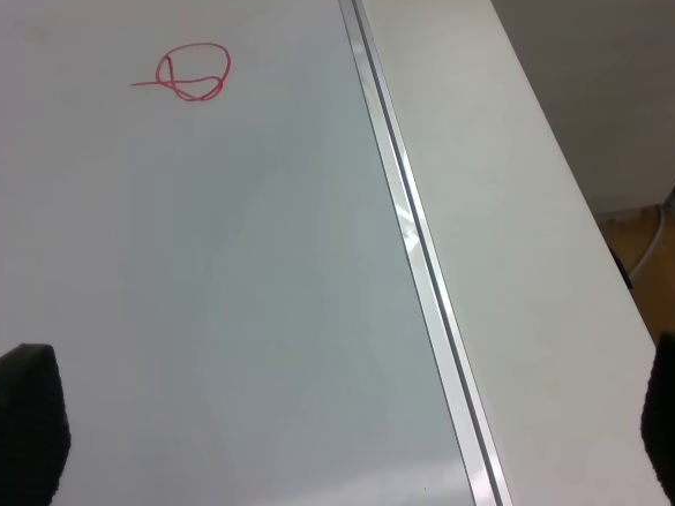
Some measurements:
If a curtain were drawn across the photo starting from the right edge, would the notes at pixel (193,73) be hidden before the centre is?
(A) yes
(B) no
(B) no
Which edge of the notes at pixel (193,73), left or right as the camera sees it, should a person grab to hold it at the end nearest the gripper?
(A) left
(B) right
(B) right
